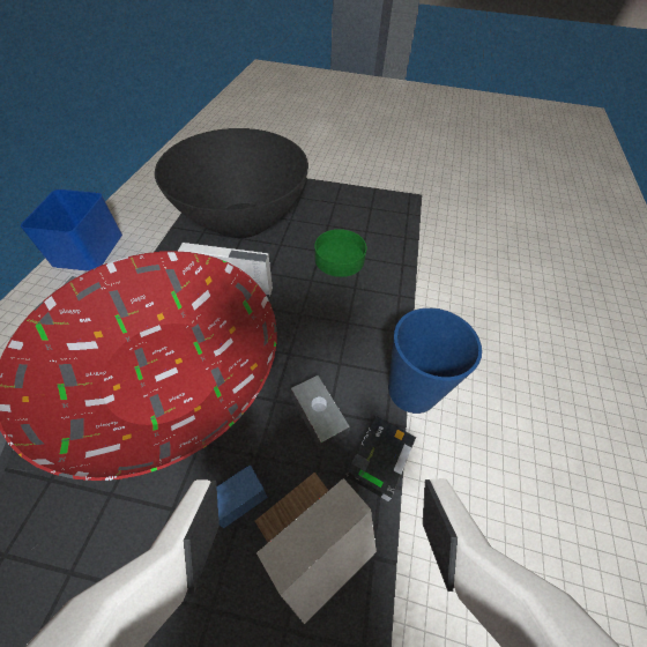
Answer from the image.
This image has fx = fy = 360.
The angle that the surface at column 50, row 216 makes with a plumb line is 0°.
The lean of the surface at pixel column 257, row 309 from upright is 43°.
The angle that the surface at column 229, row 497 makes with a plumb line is 90°.
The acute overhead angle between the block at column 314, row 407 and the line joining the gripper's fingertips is 61°.
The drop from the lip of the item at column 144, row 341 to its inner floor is 54 mm.
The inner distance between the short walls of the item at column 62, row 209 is 76 mm.
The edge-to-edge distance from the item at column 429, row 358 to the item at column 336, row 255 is 147 mm.
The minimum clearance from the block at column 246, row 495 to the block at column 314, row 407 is 62 mm.
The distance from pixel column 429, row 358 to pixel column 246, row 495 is 217 mm.
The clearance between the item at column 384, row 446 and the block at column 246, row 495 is 72 mm.
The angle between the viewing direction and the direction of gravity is 37°.
